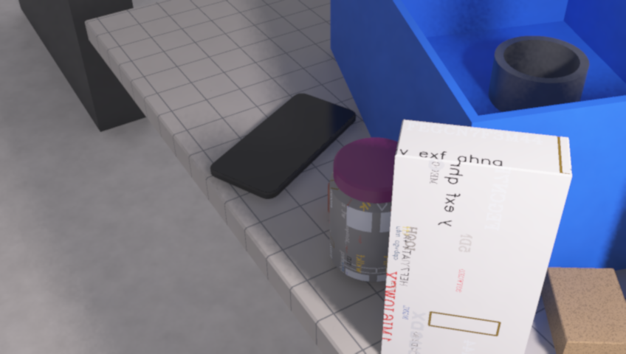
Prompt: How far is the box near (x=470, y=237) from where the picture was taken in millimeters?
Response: The box near (x=470, y=237) sits about 451 millimeters away.

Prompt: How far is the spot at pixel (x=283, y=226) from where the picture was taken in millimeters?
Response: The spot at pixel (x=283, y=226) sits about 648 millimeters away.

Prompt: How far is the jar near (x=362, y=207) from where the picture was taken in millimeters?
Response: The jar near (x=362, y=207) sits about 545 millimeters away.

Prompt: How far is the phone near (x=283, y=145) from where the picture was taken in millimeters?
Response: The phone near (x=283, y=145) sits about 724 millimeters away.

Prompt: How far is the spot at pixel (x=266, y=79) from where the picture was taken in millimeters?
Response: The spot at pixel (x=266, y=79) sits about 833 millimeters away.

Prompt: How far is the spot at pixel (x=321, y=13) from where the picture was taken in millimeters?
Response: The spot at pixel (x=321, y=13) sits about 951 millimeters away.

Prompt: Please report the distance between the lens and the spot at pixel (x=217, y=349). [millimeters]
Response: The camera is 1413 millimeters from the spot at pixel (x=217, y=349).

